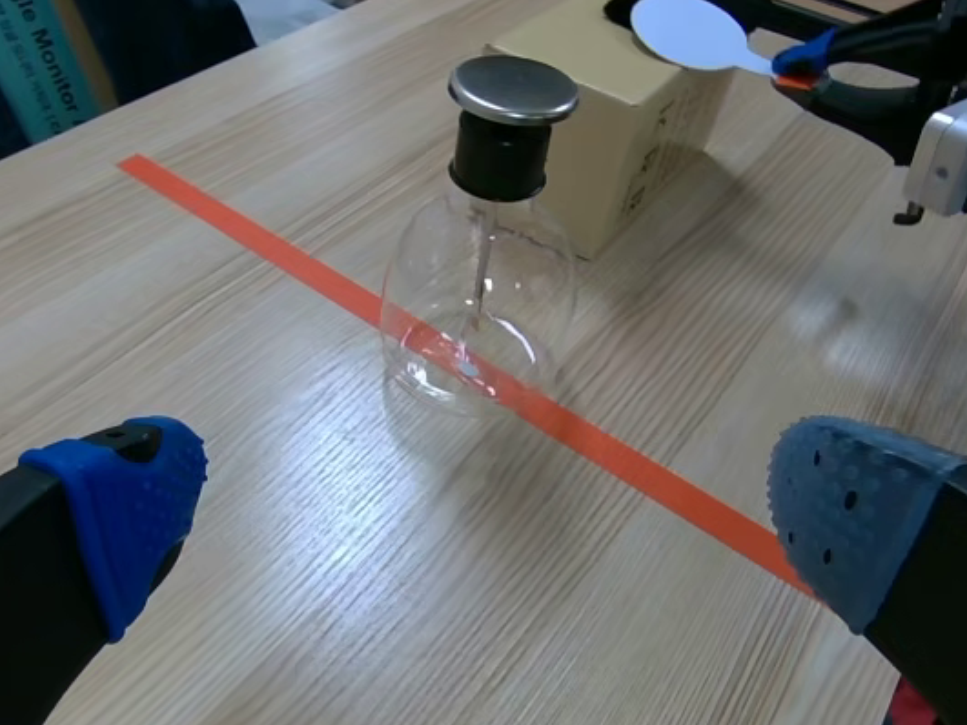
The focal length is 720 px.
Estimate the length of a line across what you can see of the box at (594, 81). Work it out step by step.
Physical size ≈ 13.5 cm
Edge pixels: (544, 12), (668, 182)
Apparent size = √((668 - 544)² + (182 - 12)²) = 210 px
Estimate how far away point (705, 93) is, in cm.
45.4
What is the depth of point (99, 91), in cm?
57.4
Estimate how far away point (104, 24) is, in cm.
54.7
